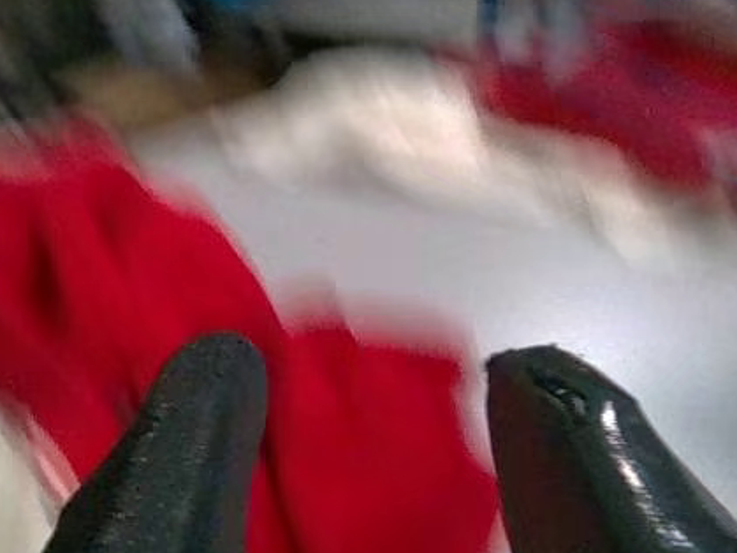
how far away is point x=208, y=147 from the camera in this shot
Around 67.2 centimeters.
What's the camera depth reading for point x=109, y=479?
Roughly 6.3 centimeters.
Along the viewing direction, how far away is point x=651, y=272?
46.5 centimeters from the camera.
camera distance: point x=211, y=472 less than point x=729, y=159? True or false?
True
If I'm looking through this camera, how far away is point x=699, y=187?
It's 53.5 centimeters away.
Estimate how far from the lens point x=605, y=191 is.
Looks like 55.2 centimeters.
